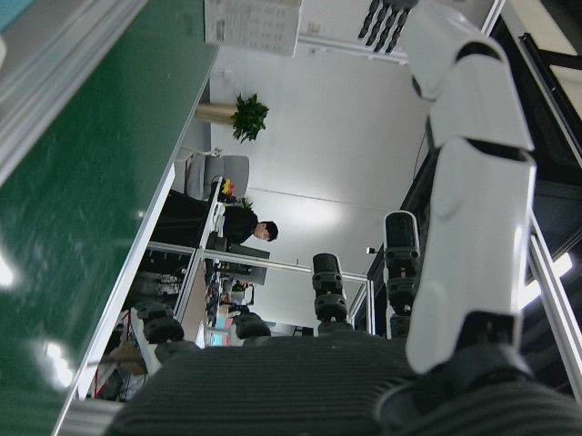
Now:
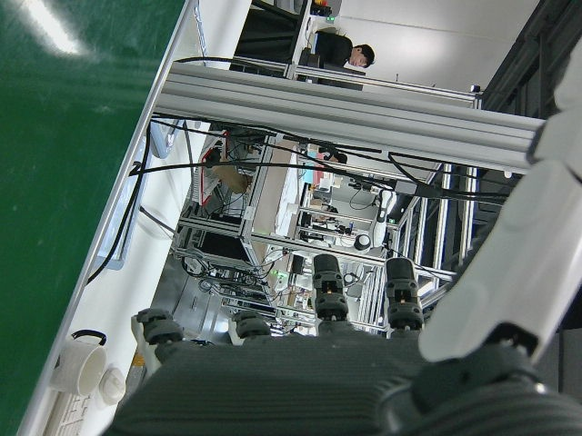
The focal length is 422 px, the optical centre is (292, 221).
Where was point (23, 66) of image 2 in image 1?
out of view
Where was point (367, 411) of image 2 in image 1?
on the gripper
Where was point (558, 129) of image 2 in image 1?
moved
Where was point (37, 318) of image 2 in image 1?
out of view
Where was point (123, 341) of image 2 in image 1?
out of view
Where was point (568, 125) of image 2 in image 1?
moved
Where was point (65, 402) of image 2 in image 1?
out of view
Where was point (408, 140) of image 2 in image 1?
out of view
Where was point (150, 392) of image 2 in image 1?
on the gripper
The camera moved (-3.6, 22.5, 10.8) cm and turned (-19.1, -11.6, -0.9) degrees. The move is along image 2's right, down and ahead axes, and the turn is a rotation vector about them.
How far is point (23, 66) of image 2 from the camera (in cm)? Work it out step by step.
Match in image 1: out of view, so can't triangulate
Depth by eye ≈ 19.7 cm
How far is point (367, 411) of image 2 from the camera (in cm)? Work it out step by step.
Match in image 1: it moves with the camera, so can't triangulate
Depth by eye ≈ 8.4 cm
